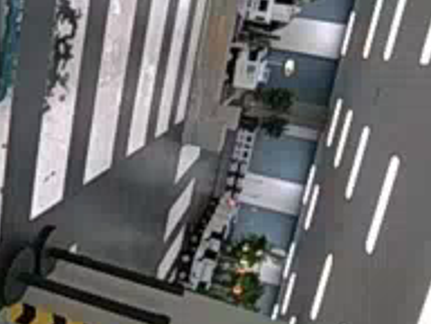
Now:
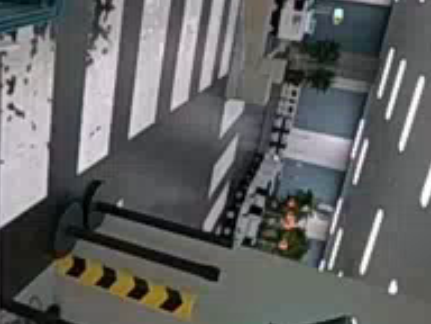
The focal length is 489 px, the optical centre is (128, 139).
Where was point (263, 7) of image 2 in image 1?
[219, 57]
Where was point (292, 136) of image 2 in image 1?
[247, 180]
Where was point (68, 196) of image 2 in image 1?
[20, 242]
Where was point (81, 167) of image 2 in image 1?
[35, 212]
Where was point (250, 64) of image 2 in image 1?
[206, 110]
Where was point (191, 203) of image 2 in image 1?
[146, 248]
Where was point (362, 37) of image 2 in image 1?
[312, 87]
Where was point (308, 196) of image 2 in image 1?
[262, 241]
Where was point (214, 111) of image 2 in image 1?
[170, 156]
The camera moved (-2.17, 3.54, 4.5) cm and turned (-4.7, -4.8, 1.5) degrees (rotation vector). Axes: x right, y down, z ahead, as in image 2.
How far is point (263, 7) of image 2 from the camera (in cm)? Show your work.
In image 1: (219, 57)
Lens distortion: small
With the camera's turn undone = (219, 57) rotated by (4.7, 4.8, -1.5) degrees = (261, 10)
Disparity in y = 10 − 7 = 3 px, too small to triangulate
Depth ≈ 671.0 cm
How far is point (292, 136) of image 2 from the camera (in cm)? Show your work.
In image 1: (247, 180)
Lens distortion: small
With the camera's turn undone = (247, 180) rotated by (4.7, 4.8, -1.5) degrees = (291, 137)
Disparity in x = 291 − 292 = -1 px, too small to triangulate
Depth ≈ 1388.5 cm
